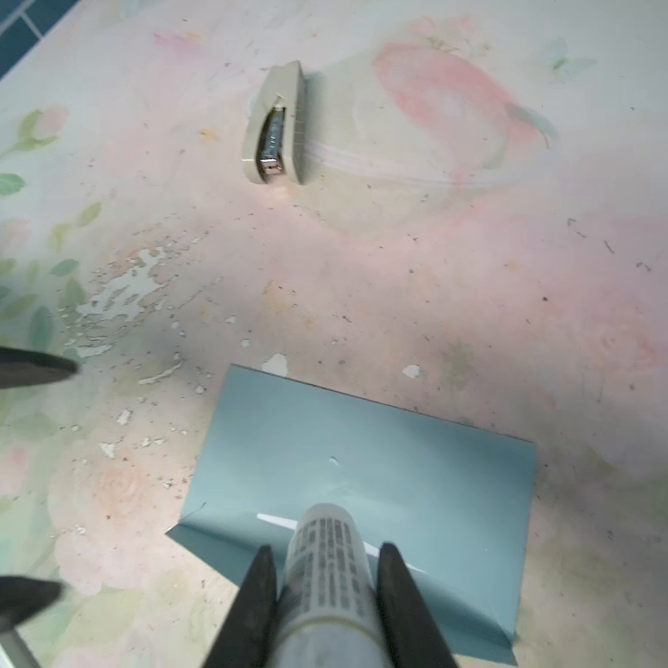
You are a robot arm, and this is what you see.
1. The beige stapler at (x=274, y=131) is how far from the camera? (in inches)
12.7 in
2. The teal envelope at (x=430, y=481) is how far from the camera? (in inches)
9.8 in
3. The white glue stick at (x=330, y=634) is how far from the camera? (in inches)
2.4 in
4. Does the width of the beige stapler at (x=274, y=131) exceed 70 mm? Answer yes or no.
no
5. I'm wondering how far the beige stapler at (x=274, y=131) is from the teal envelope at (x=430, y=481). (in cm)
28.8 cm
